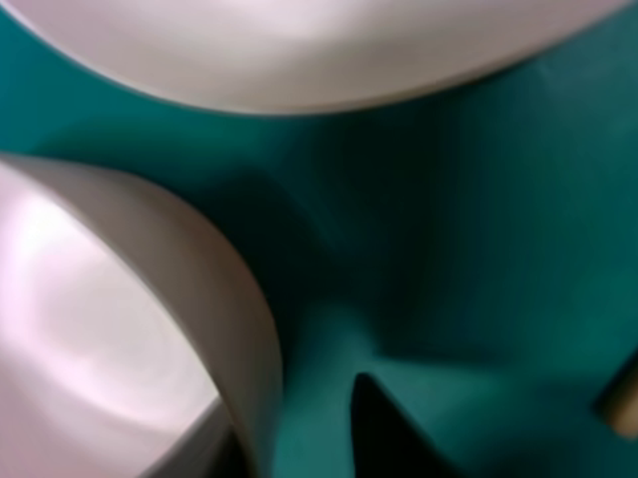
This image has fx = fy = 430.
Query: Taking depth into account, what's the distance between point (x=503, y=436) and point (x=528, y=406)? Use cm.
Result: Around 1.0 cm
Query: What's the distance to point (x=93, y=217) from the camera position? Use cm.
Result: Around 7.6 cm
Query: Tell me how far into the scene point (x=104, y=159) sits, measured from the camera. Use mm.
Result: Around 115 mm
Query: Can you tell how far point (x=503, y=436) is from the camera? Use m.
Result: Around 0.106 m
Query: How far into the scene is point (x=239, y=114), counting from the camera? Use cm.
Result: Around 10.2 cm
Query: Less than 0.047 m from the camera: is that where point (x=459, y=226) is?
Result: No
